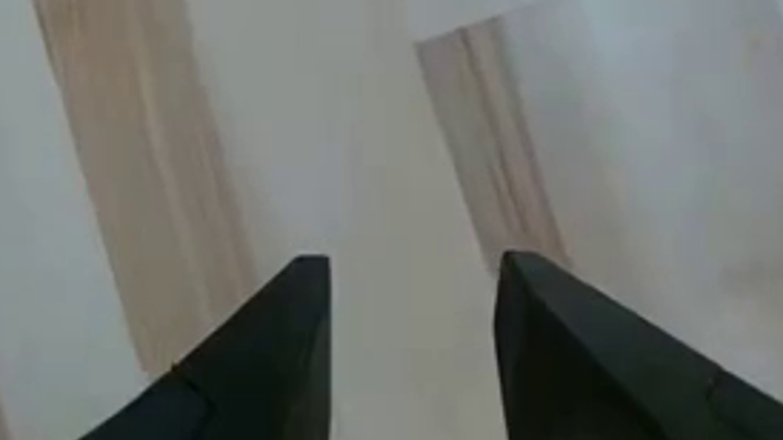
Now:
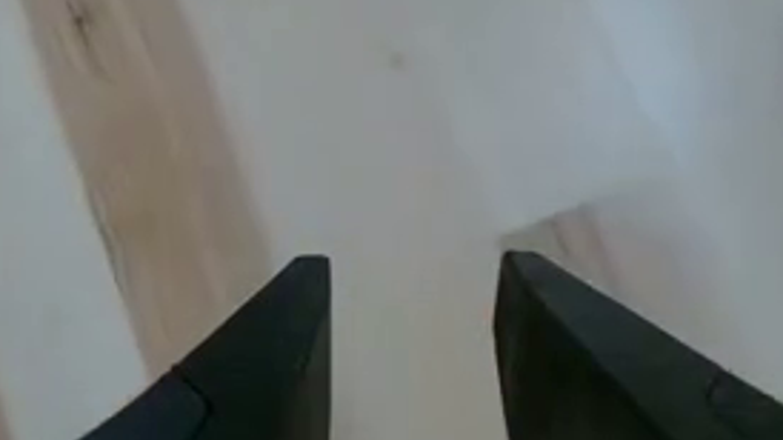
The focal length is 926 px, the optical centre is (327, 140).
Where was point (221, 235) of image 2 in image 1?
[151, 26]
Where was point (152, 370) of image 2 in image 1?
[78, 146]
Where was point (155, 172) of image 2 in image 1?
out of view
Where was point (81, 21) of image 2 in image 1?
out of view
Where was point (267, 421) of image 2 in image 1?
on the gripper
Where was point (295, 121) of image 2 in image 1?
out of view
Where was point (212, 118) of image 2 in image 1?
out of view
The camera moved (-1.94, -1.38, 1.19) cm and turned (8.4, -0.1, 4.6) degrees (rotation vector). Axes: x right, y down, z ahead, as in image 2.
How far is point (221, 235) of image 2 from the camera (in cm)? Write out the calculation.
Same point in image 1: (151, 26)
Lens distortion: small
Corrected for the turn = (151, 26) rotated by (-8.4, 0.1, -4.6) degrees = (151, 177)
Parallax in x = 151 − 221 = -70 px
Pixels from centre = 151 − 327 = -176 px
Depth = (focal length × move right − pixels from centre × move ahead) ÷ parallax = (926 × (-1.94) − (-176) × 1.19) ÷ (-70) = (-1796.44 − (-209.44)) ÷ (-70) = -1587 ÷ (-70) = 22.7 cm
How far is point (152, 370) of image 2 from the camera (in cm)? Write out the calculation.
Same point in image 1: (78, 146)
Lens distortion: small
Corrected for the turn = (78, 146) rotated by (-8.4, 0.1, -4.6) degrees = (83, 303)
Parallax in x = 83 − 152 = -69 px
Pixels from centre = 83 − 327 = -244 px
Depth = (focal length × move right − pixels from centre × move ahead) ÷ parallax = (926 × (-1.94) − (-244) × 1.19) ÷ (-69) = (-1796.44 − (-290.36)) ÷ (-69) = -1506.08 ÷ (-69) = 21.8 cm
